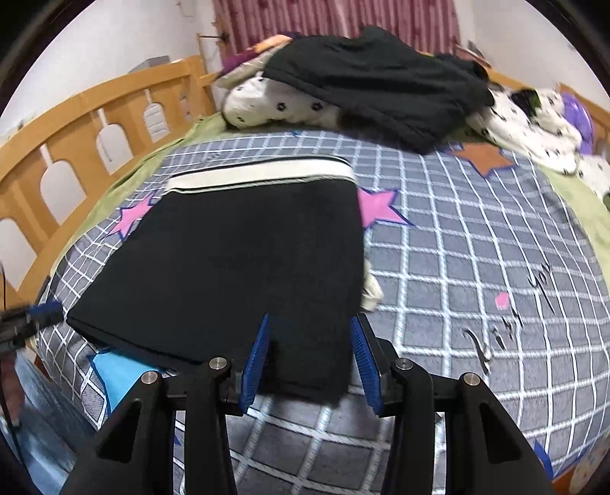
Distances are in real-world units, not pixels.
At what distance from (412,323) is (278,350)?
0.363 ft

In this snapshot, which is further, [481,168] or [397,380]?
[481,168]

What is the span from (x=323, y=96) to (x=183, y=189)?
34.7cm

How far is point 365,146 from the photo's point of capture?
423 millimetres

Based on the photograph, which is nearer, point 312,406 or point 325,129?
point 312,406

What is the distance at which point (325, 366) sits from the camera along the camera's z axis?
14.0 centimetres

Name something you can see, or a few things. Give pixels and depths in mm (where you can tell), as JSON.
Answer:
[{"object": "wooden bed rail", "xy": [76, 126]}, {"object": "pants", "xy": [244, 259], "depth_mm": 194}]

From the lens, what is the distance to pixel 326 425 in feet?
0.431

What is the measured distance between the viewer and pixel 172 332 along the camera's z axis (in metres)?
0.154

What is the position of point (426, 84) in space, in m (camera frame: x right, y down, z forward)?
(0.238, -0.356, 0.335)

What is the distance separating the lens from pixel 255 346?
91 millimetres

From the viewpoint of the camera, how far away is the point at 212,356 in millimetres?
140

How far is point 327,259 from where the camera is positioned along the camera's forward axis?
0.181 meters

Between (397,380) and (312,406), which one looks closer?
(397,380)

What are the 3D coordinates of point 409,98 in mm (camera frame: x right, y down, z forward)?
(201, -325, 361)

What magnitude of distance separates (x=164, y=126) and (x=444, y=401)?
1.117 m

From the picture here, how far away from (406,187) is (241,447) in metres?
0.363

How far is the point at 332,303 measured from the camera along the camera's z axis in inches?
6.34
